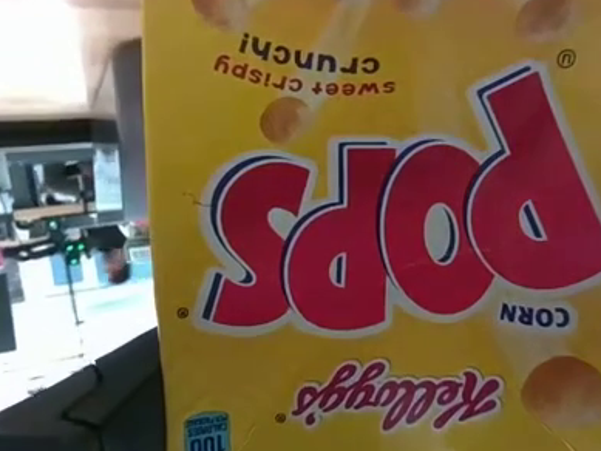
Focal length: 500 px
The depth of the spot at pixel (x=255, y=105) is 2.7 in.
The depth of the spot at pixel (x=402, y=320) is 2.8 in.
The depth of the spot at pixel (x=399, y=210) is 2.8 in.
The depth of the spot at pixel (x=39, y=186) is 106.5 in.
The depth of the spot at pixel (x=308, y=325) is 2.8 in.
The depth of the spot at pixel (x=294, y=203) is 2.8 in.
